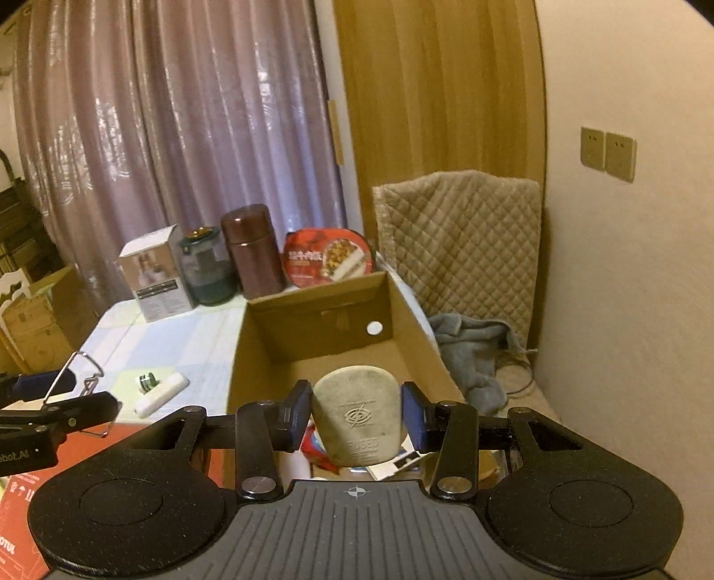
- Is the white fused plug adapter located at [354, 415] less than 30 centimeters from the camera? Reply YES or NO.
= YES
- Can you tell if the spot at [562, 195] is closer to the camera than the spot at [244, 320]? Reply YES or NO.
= NO
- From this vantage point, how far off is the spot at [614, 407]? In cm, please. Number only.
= 59.1
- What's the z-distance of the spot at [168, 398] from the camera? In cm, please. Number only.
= 49.5
